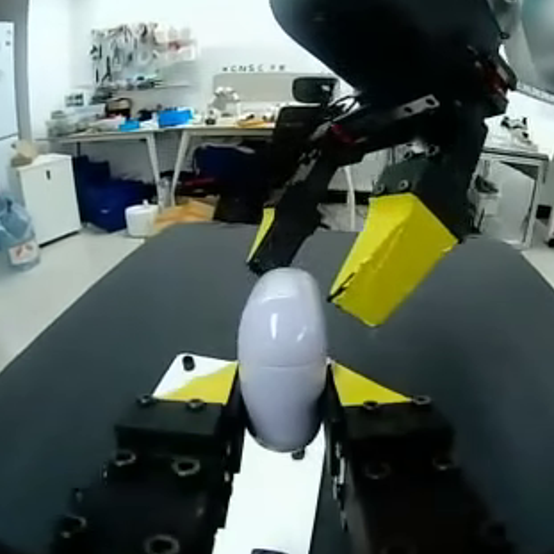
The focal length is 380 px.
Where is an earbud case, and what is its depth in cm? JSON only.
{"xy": [282, 342], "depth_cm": 8.6}
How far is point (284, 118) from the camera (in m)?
2.009
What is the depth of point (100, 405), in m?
0.290
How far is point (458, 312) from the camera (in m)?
0.444
